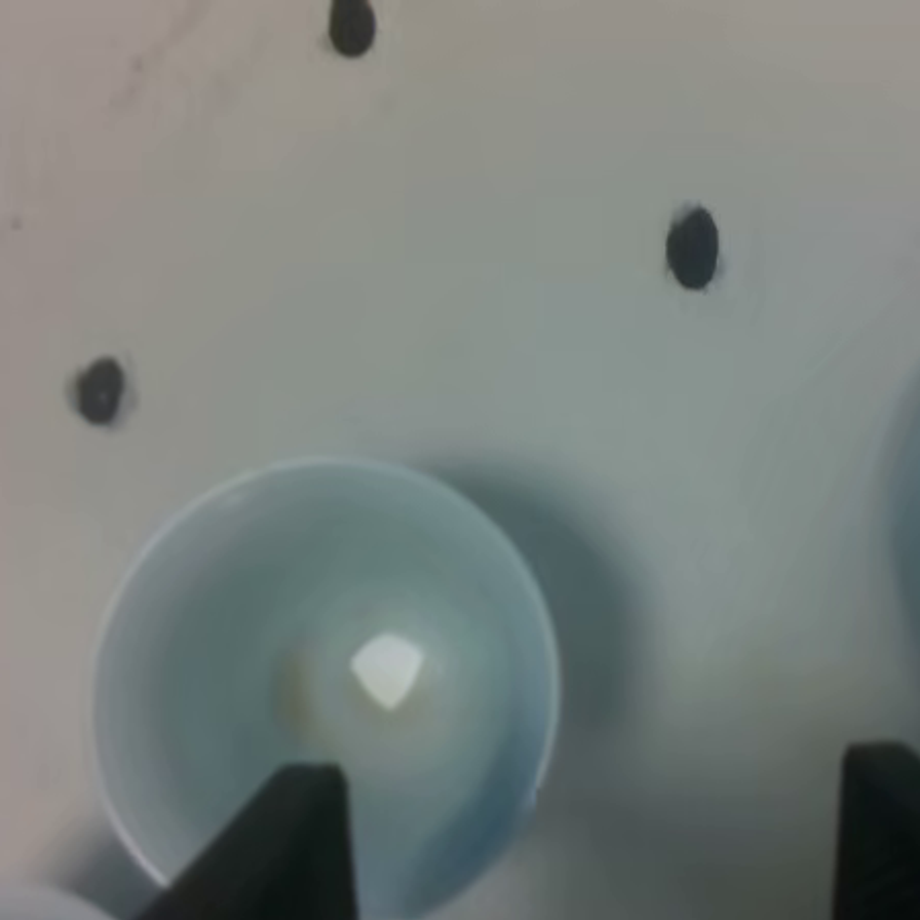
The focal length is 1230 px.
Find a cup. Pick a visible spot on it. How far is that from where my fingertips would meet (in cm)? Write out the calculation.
Where the fingertips would meet: pixel (581, 819), depth ~ 12.0 cm
Cup: pixel (323, 610), depth ~ 17.5 cm
Forward = object depth - fingertip depth = 17.5 - 12.0 = 5.5 cm
Right of the fingertips ~ -3.4 cm
Down from the fingertips ~ -1.5 cm
Straight-line distance = sqrt(forward**2 + right**2 + down**2) = sqrt(5.5**2 + (-3.4)**2 + (-1.5)**2) = 6.6 cm
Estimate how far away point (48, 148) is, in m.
0.206
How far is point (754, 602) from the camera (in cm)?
18.3
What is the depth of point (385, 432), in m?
0.192
